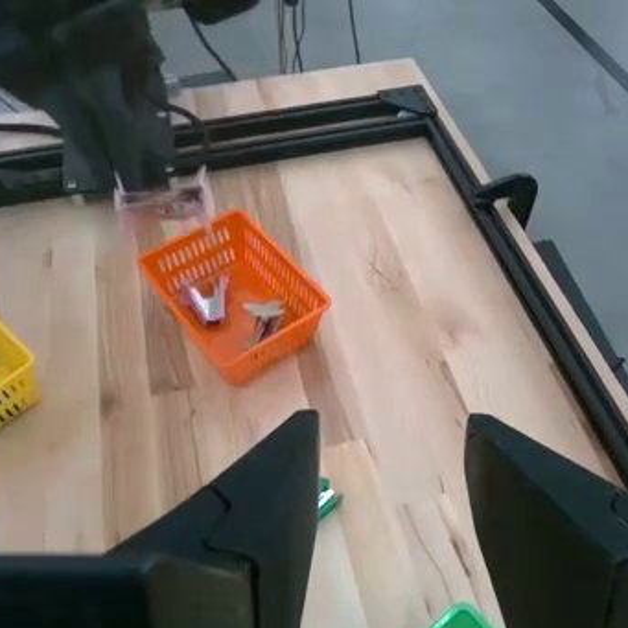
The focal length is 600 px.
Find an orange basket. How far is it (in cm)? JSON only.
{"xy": [232, 251], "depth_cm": 59.8}
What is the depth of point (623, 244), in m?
1.830
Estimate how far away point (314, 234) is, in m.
0.642
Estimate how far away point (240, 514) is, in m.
0.067
